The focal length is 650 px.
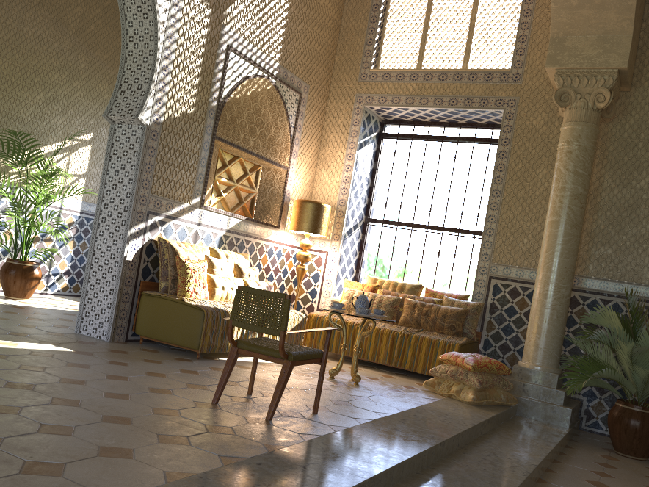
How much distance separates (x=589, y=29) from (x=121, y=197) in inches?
299

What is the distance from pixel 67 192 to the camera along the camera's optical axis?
14.3 m

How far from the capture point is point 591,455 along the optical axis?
29.1 feet

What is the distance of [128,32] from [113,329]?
167 inches

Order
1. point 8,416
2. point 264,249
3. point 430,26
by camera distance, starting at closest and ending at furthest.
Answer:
point 8,416 → point 264,249 → point 430,26

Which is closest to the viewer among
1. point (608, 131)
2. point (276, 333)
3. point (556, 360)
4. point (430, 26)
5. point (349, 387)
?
point (276, 333)

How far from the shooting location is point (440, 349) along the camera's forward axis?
1063cm

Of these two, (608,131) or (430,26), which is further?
(430,26)

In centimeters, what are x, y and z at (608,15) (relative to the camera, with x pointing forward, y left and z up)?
(1015, -433, 347)

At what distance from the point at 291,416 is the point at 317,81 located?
848 cm

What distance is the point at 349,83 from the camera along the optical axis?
13.6m

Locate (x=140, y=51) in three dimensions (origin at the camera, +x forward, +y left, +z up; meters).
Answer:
(9.37, 2.63, 2.74)

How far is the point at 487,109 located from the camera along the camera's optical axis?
12150 mm

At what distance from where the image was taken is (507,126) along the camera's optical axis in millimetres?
11939

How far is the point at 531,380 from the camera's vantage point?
10.3 meters

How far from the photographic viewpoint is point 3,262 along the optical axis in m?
13.1

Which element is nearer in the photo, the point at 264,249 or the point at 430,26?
the point at 264,249

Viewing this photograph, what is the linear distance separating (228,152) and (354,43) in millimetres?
4065

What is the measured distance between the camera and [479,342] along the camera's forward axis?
1162cm

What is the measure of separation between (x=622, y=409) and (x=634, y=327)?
1247 millimetres

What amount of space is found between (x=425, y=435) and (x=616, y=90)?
6.96 meters

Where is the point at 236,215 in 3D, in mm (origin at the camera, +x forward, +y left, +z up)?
(11323, 1541, 483)
